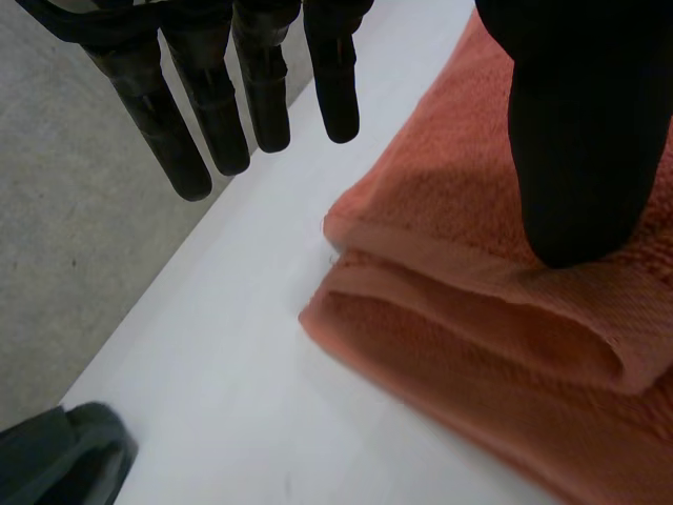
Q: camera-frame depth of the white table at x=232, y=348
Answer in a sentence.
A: Its depth is about 283 millimeters.
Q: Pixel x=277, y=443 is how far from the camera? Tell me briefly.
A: Maybe 193 millimeters.
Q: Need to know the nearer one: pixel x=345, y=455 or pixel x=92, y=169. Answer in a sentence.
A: Pixel x=345, y=455 is nearer the lens.
